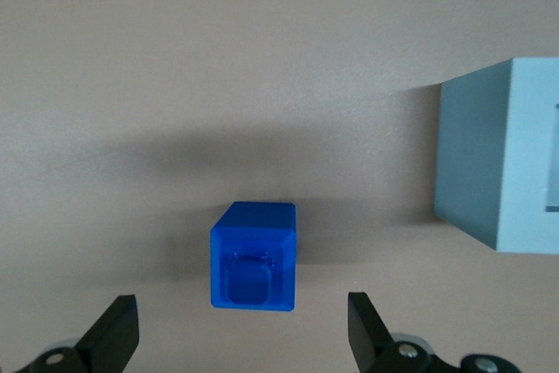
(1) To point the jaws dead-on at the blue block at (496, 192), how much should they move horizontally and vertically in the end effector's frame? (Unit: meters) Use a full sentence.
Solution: The alignment correction needed for the blue block at (496, 192) in the tool frame is 0.119 m right and 0.040 m up.
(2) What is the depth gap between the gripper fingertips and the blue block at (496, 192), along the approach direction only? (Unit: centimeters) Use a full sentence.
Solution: In the gripper's forward direction, the gap from the tips to the blue block at (496, 192) measures 1.9 cm.
